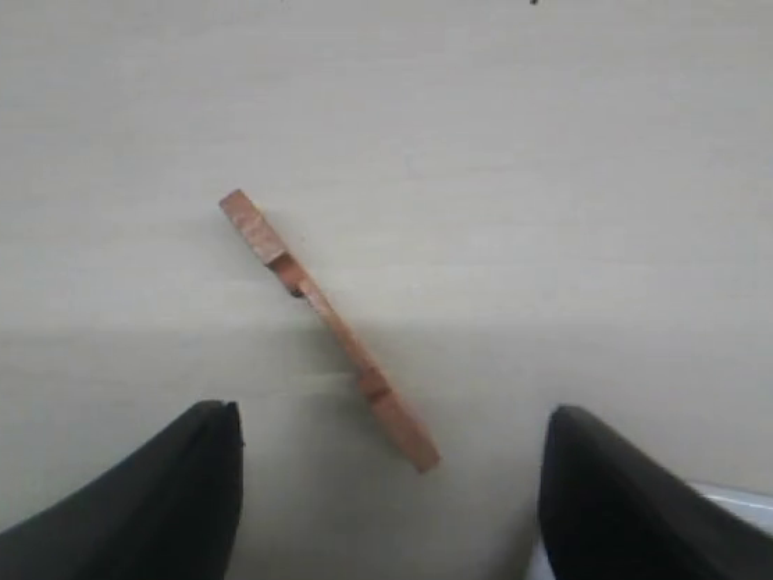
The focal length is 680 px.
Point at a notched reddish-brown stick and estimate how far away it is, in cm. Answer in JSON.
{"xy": [409, 434], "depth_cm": 14.4}
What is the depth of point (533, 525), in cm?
16.8
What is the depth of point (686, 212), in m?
0.18
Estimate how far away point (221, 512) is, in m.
0.11
